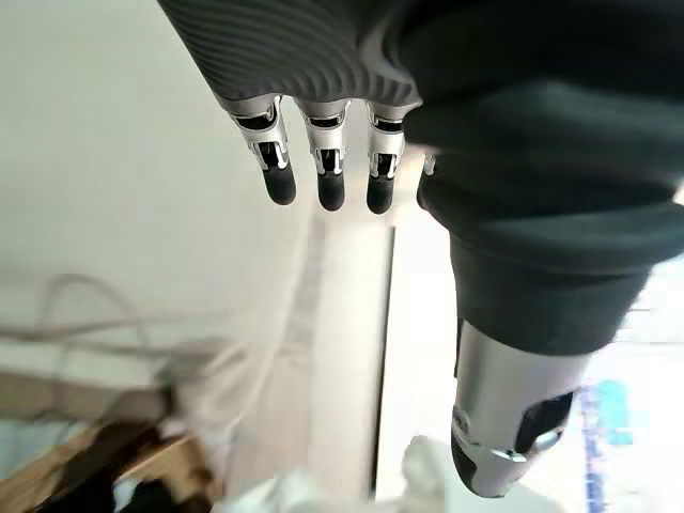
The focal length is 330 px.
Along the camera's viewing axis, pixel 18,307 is 29.4 centimetres out.
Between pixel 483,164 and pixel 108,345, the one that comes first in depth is pixel 483,164.
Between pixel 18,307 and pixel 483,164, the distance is 39.8 centimetres.
